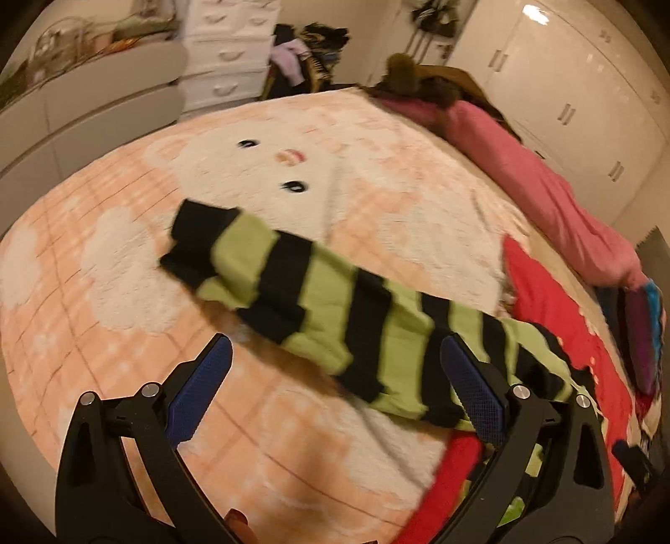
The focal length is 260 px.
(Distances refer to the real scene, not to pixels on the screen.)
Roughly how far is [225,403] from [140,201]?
0.246 metres

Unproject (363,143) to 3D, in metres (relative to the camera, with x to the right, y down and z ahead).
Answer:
(0.057, -0.252, 0.483)

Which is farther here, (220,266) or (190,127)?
(190,127)

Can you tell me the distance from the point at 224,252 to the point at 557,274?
0.755 metres

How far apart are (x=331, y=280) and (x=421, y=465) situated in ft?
0.636

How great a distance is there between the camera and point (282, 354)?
20.0cm

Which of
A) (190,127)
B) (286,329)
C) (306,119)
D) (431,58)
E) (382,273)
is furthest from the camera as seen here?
(431,58)

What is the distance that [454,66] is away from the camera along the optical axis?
1.657 metres

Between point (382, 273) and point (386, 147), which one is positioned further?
point (386, 147)

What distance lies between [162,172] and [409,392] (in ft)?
1.274

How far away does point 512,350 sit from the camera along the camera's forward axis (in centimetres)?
25.4

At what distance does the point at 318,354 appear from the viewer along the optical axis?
18.2cm

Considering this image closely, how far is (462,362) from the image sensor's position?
0.086m

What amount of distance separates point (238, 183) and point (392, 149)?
363 millimetres

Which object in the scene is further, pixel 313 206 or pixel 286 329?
pixel 313 206

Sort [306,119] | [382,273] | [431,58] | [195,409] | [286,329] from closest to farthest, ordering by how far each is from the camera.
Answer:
1. [195,409]
2. [286,329]
3. [382,273]
4. [306,119]
5. [431,58]

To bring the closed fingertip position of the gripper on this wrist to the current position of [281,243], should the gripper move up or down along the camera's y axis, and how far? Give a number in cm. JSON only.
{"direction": "up", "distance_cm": 5.7}

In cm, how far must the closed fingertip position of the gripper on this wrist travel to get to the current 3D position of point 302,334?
6.3

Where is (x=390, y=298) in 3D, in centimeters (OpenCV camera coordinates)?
(5.4, 3.1, 24.3)

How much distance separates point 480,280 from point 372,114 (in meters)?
0.556

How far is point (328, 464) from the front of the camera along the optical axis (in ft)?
0.498

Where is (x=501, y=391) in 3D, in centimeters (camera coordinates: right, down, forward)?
(5.4, 4.1, 6.4)

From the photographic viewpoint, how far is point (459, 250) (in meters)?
0.369

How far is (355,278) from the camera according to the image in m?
0.249

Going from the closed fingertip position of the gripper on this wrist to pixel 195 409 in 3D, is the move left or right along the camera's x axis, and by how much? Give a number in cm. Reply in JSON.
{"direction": "left", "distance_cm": 4.8}

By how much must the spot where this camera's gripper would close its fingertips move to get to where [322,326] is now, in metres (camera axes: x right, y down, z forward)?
(-0.010, 0.014, 0.074)

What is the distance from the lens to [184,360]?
16.5 cm
